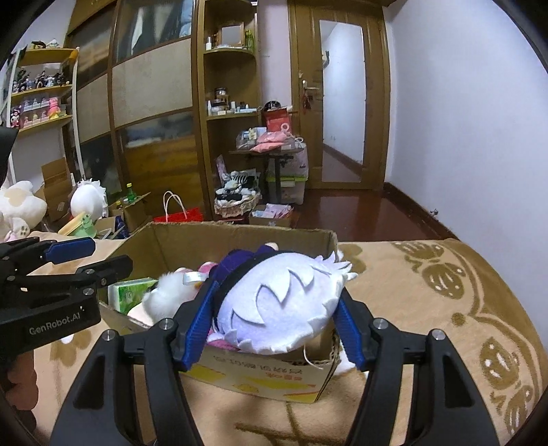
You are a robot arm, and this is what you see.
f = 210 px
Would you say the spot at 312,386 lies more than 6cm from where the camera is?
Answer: yes
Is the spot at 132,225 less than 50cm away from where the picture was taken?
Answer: no
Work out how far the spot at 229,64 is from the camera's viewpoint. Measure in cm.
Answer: 108.6cm
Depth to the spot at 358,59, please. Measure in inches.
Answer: 51.5in
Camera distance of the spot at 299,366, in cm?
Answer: 9.8cm
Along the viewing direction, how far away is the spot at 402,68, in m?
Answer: 1.165m
